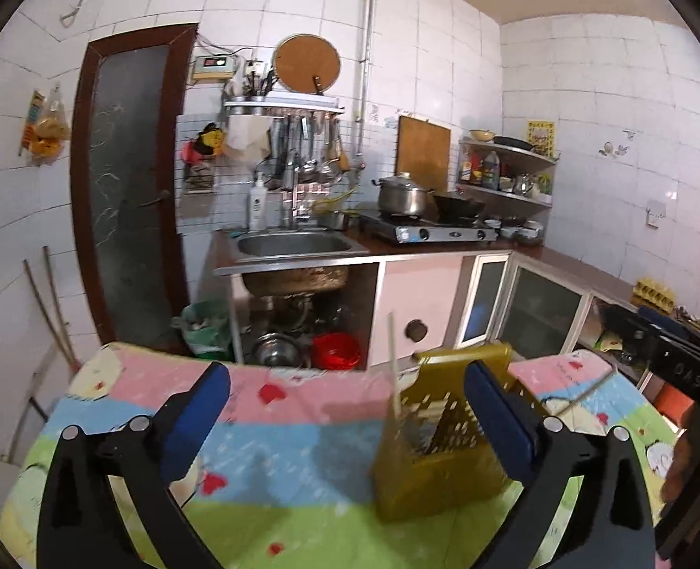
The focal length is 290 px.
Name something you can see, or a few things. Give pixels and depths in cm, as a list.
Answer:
- cartoon-print tablecloth (262, 499): 22.2 cm

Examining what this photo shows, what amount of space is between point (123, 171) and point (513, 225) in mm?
2436

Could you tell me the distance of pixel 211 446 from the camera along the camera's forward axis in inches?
10.67

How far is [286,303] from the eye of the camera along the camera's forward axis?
4.739ft

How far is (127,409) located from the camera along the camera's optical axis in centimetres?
27.6

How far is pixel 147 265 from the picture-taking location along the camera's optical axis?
1.203m

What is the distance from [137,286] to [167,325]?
0.919ft

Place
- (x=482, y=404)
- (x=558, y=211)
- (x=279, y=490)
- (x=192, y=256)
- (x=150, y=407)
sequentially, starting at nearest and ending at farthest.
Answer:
(x=482, y=404)
(x=279, y=490)
(x=150, y=407)
(x=192, y=256)
(x=558, y=211)

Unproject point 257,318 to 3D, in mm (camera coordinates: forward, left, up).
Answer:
(1465, 493, -181)

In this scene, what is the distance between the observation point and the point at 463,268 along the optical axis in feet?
4.631

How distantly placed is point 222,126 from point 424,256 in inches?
42.19

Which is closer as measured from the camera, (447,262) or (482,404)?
(482,404)

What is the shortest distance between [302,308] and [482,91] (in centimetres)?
205.0

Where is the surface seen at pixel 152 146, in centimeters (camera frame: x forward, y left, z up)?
(100.6, 93.6, 65.7)

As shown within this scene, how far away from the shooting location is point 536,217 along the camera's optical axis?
5.811 feet

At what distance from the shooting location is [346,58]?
121.4 centimetres

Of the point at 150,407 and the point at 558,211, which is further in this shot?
the point at 558,211

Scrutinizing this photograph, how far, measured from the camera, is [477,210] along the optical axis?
1.430 meters
